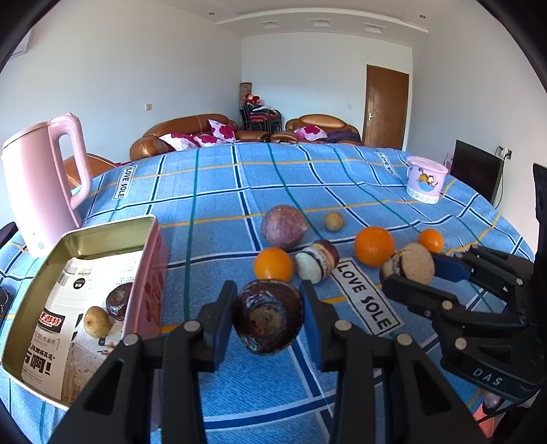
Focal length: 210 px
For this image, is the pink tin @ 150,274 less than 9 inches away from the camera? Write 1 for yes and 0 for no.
1

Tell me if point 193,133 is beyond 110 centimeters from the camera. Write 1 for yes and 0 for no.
1

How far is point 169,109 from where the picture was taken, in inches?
91.9 inches

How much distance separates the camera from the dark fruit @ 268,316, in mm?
98 millimeters

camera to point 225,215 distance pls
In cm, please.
28.8 centimeters

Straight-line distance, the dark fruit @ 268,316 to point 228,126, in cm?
344.0 centimeters

